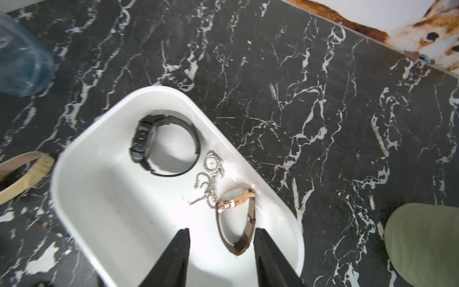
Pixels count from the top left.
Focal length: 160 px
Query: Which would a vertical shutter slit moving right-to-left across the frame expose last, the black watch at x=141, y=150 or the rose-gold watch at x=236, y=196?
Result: the black watch
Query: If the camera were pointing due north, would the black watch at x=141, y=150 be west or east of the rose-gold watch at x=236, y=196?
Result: west
